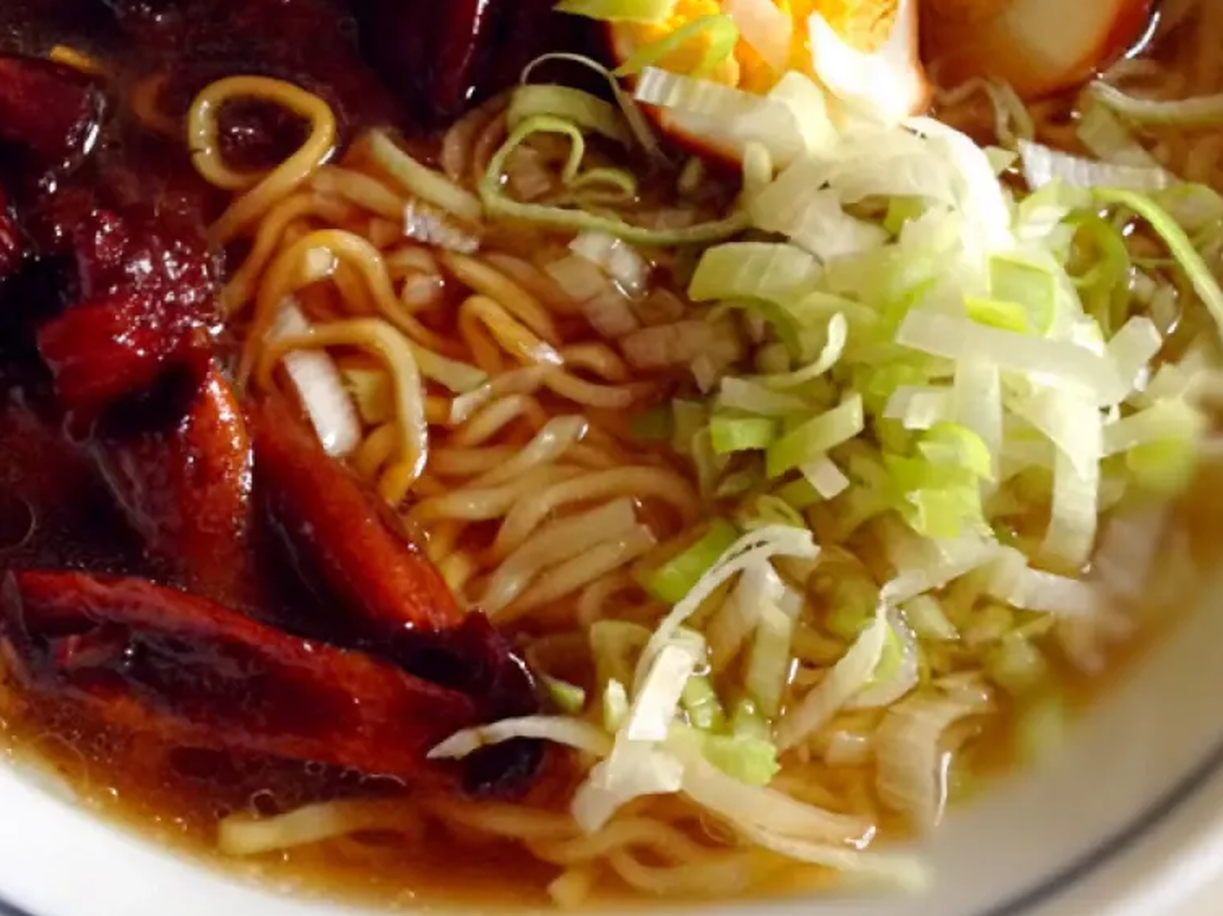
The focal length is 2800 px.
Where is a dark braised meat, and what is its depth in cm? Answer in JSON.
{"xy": [226, 678], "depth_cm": 31.5}
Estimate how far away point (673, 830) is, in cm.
31.3
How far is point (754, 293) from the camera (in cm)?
32.6
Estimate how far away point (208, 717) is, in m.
0.316
